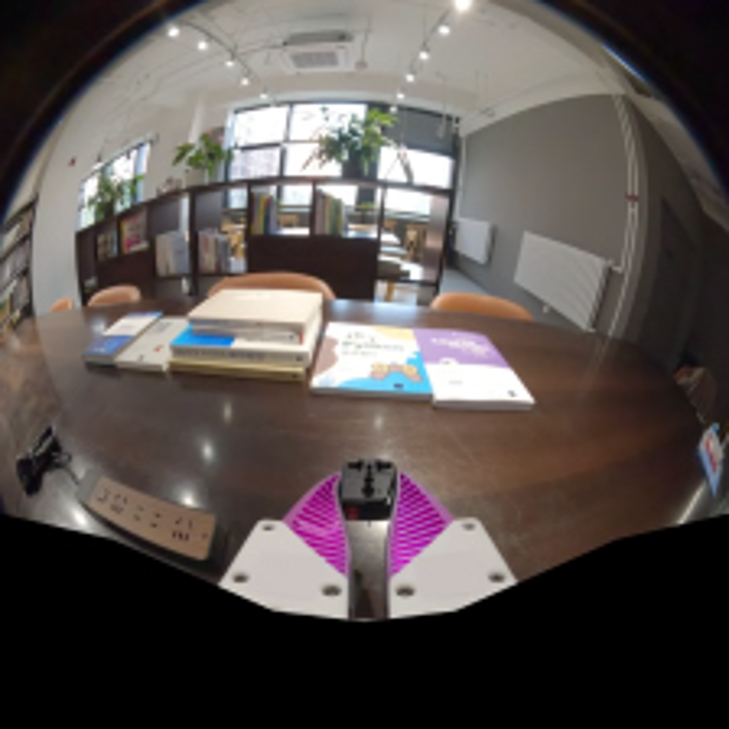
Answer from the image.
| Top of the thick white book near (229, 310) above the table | 3.5in. |
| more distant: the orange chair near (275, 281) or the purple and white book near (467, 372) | The orange chair. |
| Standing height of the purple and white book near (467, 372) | 0.6in. |
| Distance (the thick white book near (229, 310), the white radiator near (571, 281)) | 118.5in. |
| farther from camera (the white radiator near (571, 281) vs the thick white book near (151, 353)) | The white radiator. |
